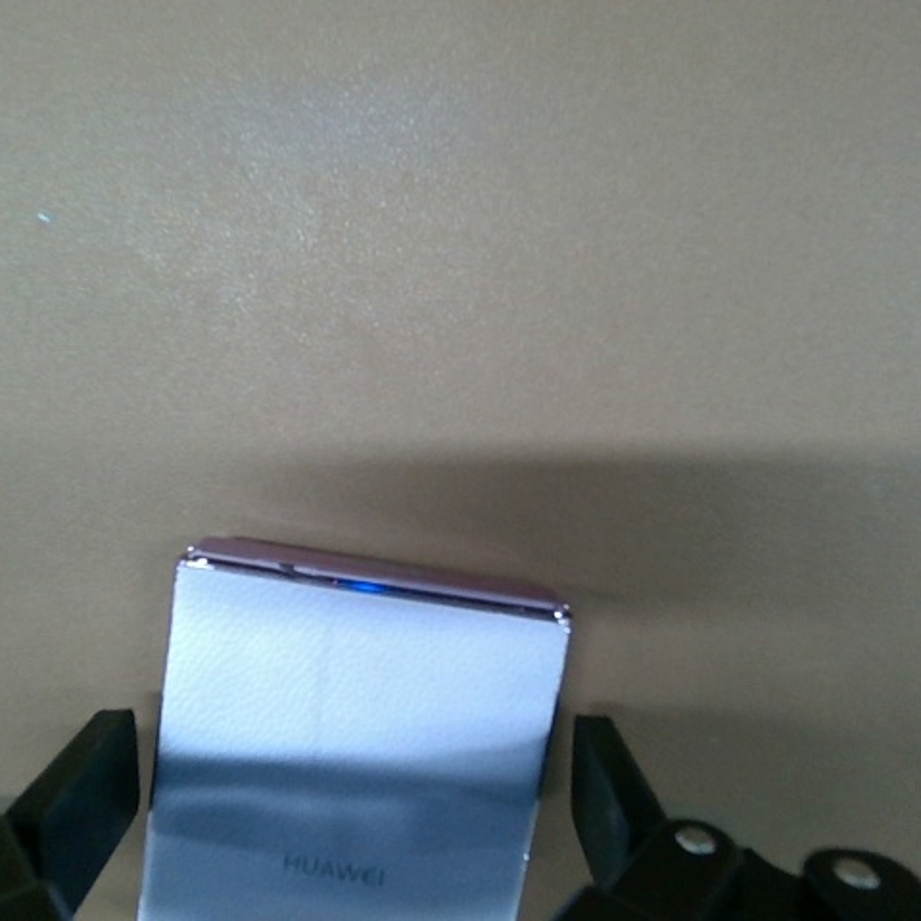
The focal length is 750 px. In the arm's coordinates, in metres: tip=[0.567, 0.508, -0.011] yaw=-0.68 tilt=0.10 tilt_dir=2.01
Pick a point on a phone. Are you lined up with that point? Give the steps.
Phone: at (357, 710)
Where the gripper would land: (362, 733)
Error right in the image ≈ 0.002 m
Error up in the image ≈ 0.015 m
Image right, in the arm's axes = (cos(yaw), sin(yaw)) = (cos(-0.68), sin(-0.68)) = (0.778, -0.629)
Image up, in the arm's axes = (-sin(yaw), cos(yaw)) = (0.629, 0.778)
Move = error right × image right + error up × image up = 0.002 × (0.778, -0.629) + 0.015 × (0.629, 0.778) = (0.011, 0.010) m
Target = tip + move = (0.567, 0.508) + (0.011, 0.010) = (0.578, 0.518) m
Length of the move = √(0.011² + 0.010²) = 0.015 m
Lined up (within 0.02 m)? 0.015 < 0.02, so yes
